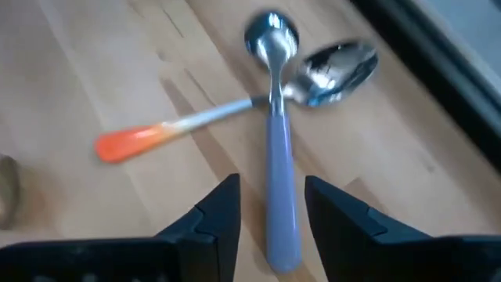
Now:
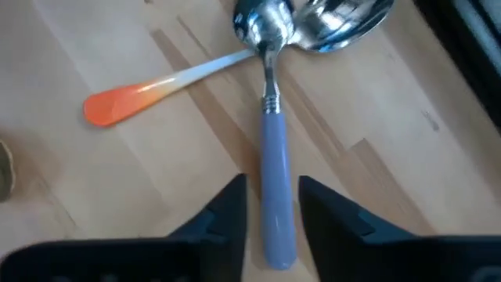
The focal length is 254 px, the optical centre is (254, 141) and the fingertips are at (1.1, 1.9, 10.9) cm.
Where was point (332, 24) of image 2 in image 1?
[320, 82]
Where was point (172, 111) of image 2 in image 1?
[177, 153]
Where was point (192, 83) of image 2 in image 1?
[198, 128]
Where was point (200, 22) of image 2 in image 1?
[205, 74]
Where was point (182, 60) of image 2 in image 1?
[188, 108]
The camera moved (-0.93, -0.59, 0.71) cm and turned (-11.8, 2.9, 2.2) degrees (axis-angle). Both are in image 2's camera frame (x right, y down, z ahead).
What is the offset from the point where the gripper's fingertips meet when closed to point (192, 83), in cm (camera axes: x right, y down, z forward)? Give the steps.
Match in image 1: (198, 128)
Lens distortion: small, but the shift is too small to rely on once the turn is undone
Estimated depth ≈ 13.9 cm
Right of the camera = (x - centre x) * depth / focal length = (192 - 254) * 13.9 / 254 = -3.4 cm
Down from the camera = (y - centre y) * depth / focal length = (83 - 141) * 13.9 / 254 = -3.2 cm
Offset = (right, down, depth) - fingertips = (-3.4, -3.2, 13.9) - (1.1, 1.9, 10.9) = (-4.5, -5.1, 3.0) cm
Would closing now pinch that exact spot? no
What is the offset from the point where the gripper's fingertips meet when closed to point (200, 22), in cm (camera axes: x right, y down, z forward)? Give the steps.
Match in image 1: (205, 74)
Lens distortion: small, but the shift is too small to rely on once the turn is undone
Estimated depth ≈ 14.0 cm
Right of the camera = (x - centre x) * depth / focal length = (200 - 254) * 14.0 / 254 = -3.0 cm
Down from the camera = (y - centre y) * depth / focal length = (22 - 141) * 14.0 / 254 = -6.6 cm
Offset = (right, down, depth) - fingertips = (-3.0, -6.6, 14.0) - (1.1, 1.9, 10.9) = (-4.1, -8.5, 3.1) cm
Would closing now pinch that exact spot? no
